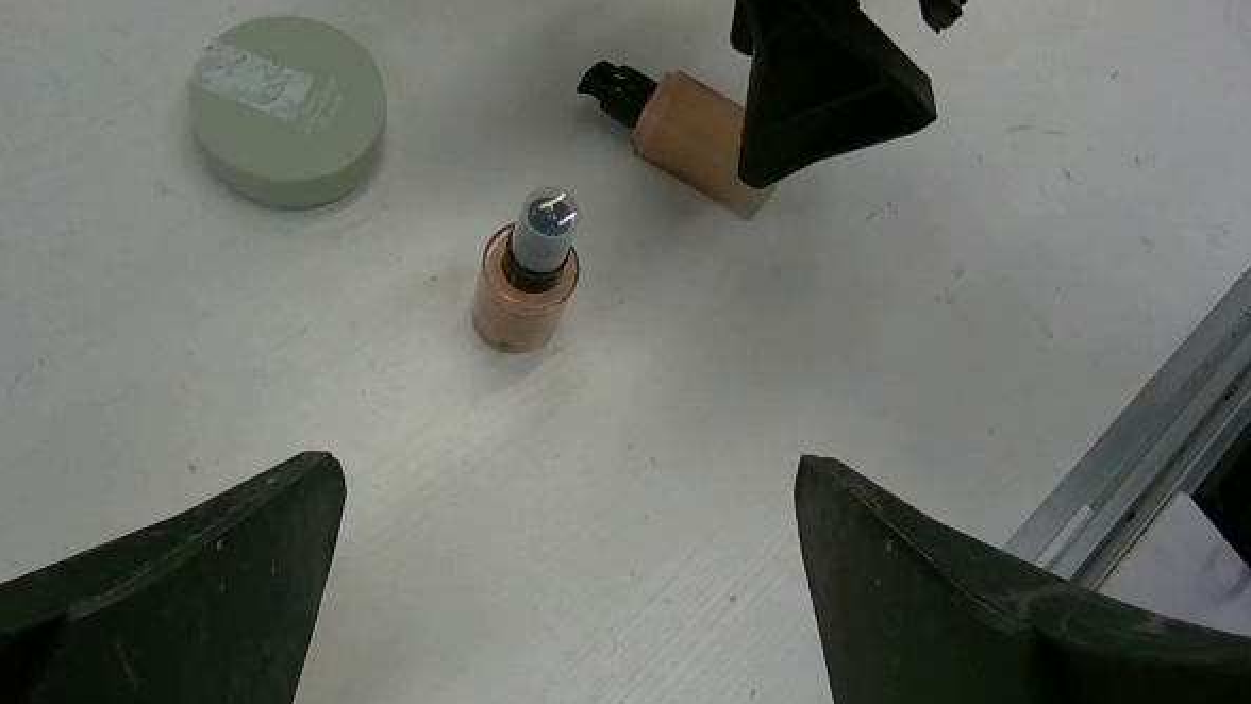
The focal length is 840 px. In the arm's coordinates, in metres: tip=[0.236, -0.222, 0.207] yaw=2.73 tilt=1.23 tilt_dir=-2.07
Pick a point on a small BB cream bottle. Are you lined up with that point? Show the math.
Small BB cream bottle: at (528, 277)
Going straight down, the gripper lands at: (468, 581)
Gap right in the image: about 0.010 m
Gap up in the image: about 0.099 m
Image right, in the arm's axes = (cos(yaw), sin(yaw)) = (cos(2.73), sin(2.73)) = (-0.916, 0.400)
Image up, in the arm's axes = (-sin(yaw), cos(yaw)) = (-0.400, -0.916)
Move = gap right * image right + gap up * image up = 0.010 * (-0.916, 0.400) + 0.099 * (-0.400, -0.916) = (-0.049, -0.087) m
Goal = tip + move = (0.236, -0.222) + (-0.049, -0.087) = (0.187, -0.309) m
Distance to move = sqrt((-0.049)^2 + (-0.087)^2) = 0.100 m
Lined up (within 0.02 m)? 0.100 >= 0.02, so no
